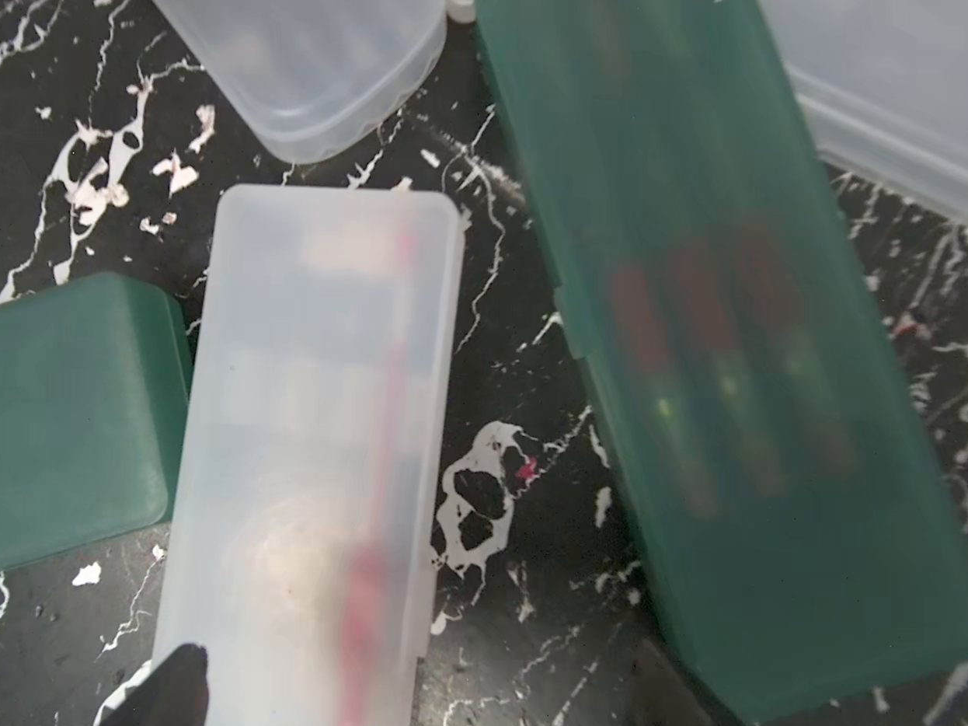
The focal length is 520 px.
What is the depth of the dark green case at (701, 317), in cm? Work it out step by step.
True size ~ 7.5 cm
Edges: (578, 365), (858, 258)
Size in pixels = sqrt((858 - 578)**2 + (365 - 258)**2) = 300 px
Depth = focal length * true size / size in pixels = 520 * 7.5 / 300 = 13.0 cm
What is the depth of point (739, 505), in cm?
13.1
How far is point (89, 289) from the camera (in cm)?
14.6
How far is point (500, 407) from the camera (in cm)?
15.9
